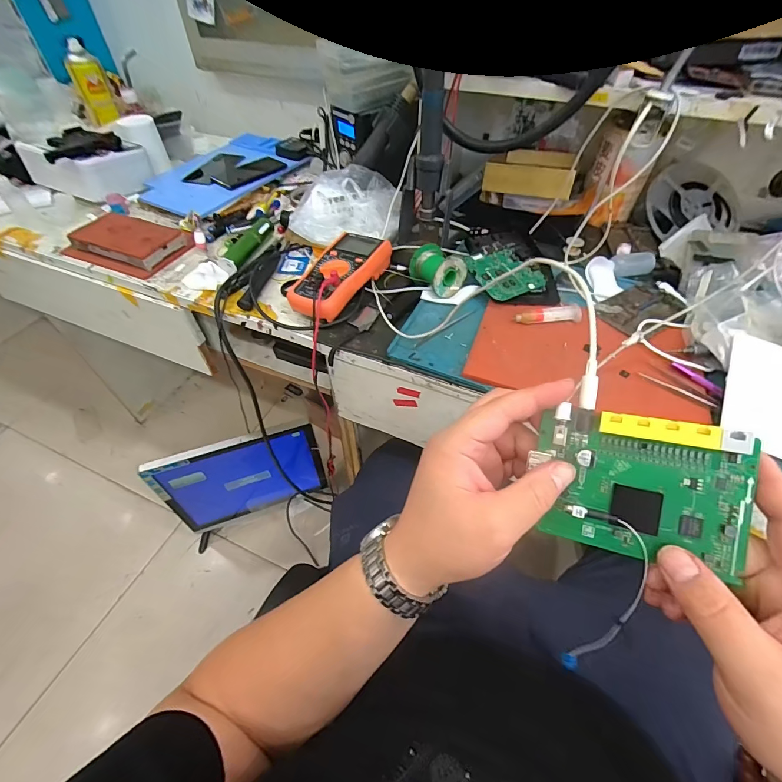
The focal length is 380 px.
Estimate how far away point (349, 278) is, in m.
0.564
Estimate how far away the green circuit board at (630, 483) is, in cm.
22.5
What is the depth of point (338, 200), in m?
0.642
